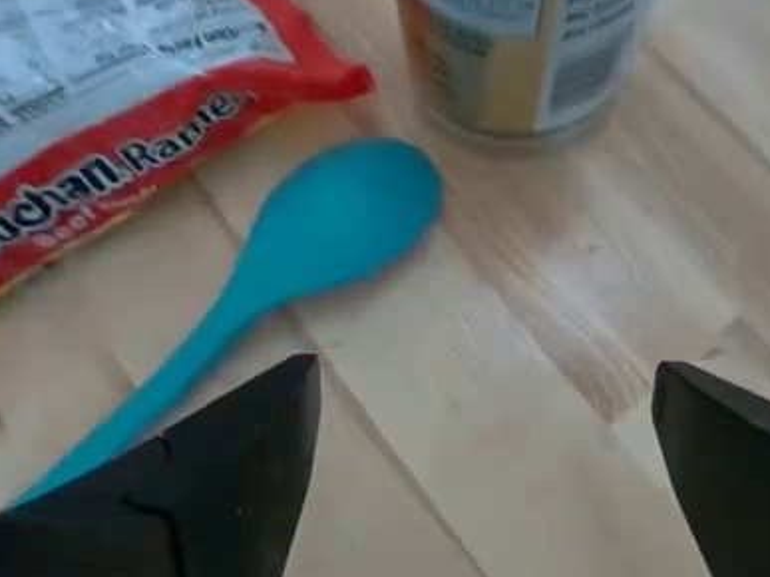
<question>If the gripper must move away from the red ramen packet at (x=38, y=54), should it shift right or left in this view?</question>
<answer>right</answer>
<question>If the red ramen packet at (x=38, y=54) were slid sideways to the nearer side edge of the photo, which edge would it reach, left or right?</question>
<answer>left</answer>
